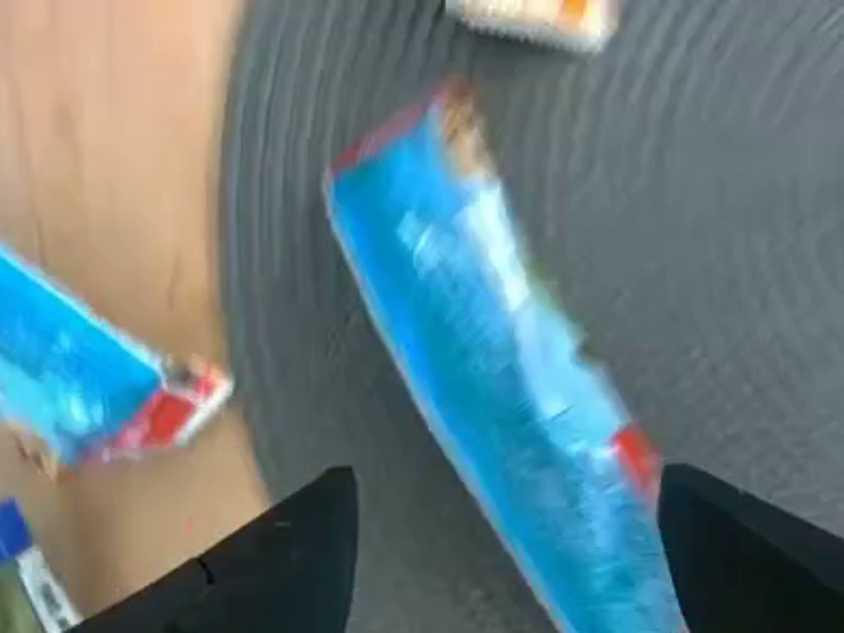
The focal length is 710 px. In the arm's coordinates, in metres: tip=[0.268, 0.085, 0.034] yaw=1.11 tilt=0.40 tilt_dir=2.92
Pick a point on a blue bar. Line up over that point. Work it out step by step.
Blue bar: at (515, 466)
Where the gripper would land: (527, 484)
Offset right in the image ≈ -0.002 m
Offset up in the image ≈ 0.004 m
Image right, in the arm's axes = (cos(yaw), sin(yaw)) = (cos(1.11), sin(1.11)) = (0.445, 0.896)
Image up, in the arm's axes = (-sin(yaw), cos(yaw)) = (-0.896, 0.445)
Move = offset right · image right + offset up · image up = -0.002 · (0.445, 0.896) + 0.004 · (-0.896, 0.445) = (-0.004, 0.000) m
Target = tip + move = (0.268, 0.085) + (-0.004, 0.000) = (0.264, 0.085) m
Distance to move = √((-0.004)² + 0.000²) = 0.004 m
Lined up before moving (within 0.02 m)? 0.004 < 0.02, so yes
